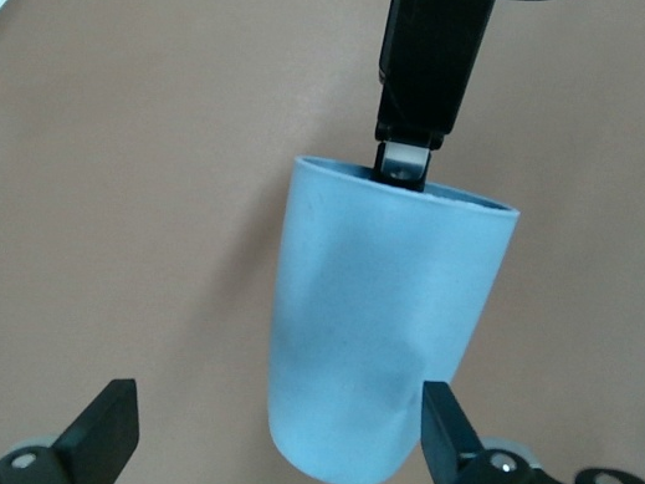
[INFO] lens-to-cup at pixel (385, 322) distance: 15.3 cm.
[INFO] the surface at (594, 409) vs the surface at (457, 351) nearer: The surface at (457, 351).
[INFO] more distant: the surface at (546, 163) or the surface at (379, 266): The surface at (546, 163).
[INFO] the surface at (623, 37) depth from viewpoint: 62.7 cm.
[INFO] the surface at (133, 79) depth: 54.4 cm.
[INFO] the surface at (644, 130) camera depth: 61.0 cm.
